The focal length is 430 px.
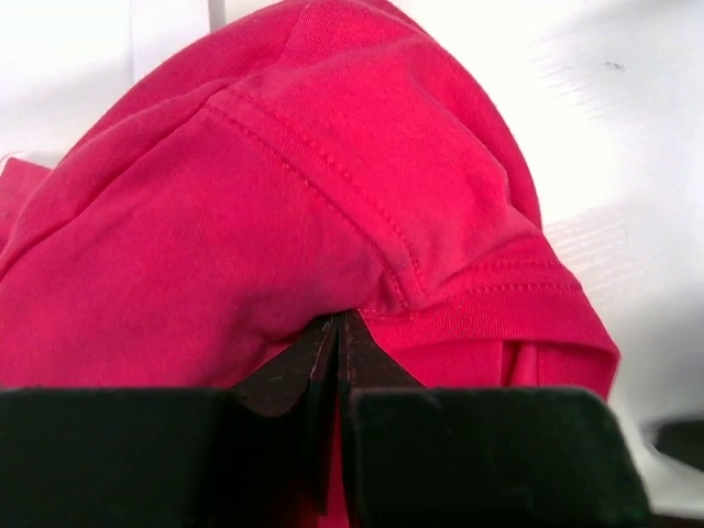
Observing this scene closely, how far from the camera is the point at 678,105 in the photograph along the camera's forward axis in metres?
0.166

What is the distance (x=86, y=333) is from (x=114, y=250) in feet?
0.072

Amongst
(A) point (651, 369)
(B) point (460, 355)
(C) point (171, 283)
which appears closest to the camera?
(C) point (171, 283)

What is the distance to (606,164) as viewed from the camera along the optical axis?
166mm

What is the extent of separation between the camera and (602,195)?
0.542 ft

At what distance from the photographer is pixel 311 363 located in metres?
0.095

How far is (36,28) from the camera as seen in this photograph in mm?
171

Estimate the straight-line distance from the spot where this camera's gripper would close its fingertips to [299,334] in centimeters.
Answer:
2.8

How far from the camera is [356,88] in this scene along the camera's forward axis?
0.114 meters

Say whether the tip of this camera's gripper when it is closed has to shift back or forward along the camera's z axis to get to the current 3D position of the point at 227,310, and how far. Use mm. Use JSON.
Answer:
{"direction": "back", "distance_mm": 41}

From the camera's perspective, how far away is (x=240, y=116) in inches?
4.22

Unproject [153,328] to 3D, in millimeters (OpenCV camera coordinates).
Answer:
(-50, 14, 106)

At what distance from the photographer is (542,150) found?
16.6cm

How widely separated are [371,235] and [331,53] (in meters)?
0.055

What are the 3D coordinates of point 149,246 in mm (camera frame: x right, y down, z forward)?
(-51, -6, 107)

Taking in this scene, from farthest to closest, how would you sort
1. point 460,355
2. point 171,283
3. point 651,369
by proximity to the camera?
point 651,369
point 460,355
point 171,283

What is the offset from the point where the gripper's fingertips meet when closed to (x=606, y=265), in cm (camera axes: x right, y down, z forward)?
(10.3, -1.8, 1.5)

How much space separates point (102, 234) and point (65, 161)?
2.6 cm

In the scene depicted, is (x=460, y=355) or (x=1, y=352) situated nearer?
(x=1, y=352)

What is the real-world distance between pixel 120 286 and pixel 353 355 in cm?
6.0

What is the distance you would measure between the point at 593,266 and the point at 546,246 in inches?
1.35

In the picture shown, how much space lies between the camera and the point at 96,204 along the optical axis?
0.361ft

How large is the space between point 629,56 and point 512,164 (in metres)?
0.077

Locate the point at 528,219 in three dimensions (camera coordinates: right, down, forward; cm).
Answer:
(5.8, -1.7, 14.3)

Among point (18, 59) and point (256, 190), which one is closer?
point (256, 190)

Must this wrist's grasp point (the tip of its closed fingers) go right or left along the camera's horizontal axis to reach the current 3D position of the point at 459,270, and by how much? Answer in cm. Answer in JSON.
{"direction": "right", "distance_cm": 3.8}
